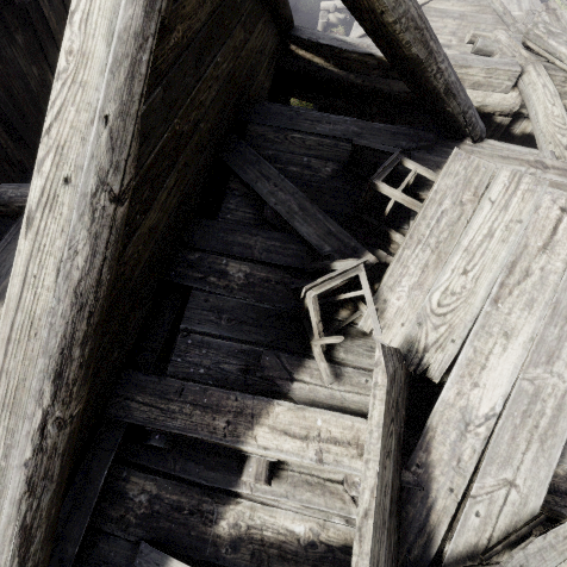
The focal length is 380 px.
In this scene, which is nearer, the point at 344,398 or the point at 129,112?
the point at 129,112

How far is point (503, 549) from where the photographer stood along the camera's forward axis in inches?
101

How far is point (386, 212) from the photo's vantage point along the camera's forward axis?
371 cm

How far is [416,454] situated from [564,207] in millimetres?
2168

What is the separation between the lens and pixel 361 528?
222 cm

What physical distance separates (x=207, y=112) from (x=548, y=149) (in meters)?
4.79

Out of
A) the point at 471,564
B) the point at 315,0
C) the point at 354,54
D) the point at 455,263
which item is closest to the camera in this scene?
the point at 471,564

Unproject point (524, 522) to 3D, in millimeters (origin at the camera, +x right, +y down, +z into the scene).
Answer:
(1495, 1475, 2647)

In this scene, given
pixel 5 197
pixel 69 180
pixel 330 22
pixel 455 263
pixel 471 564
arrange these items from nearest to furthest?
pixel 69 180 → pixel 471 564 → pixel 455 263 → pixel 5 197 → pixel 330 22

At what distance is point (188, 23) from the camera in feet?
8.60

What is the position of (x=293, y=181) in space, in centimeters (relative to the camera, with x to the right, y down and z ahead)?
(10, -115, 419)

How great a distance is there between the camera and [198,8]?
272 cm

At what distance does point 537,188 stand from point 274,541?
10.8ft

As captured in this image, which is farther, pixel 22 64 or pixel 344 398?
pixel 22 64

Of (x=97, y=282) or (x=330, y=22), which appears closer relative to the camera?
(x=97, y=282)

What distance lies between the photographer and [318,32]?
6507mm

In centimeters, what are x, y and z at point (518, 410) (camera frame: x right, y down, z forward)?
(157, 84, 278)

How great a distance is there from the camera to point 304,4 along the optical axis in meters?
25.4

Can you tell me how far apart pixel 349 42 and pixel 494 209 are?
4990mm

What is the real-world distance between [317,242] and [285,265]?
379 millimetres

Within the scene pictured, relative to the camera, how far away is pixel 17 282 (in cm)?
168

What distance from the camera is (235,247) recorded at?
364 centimetres

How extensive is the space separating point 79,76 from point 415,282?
2.70 meters
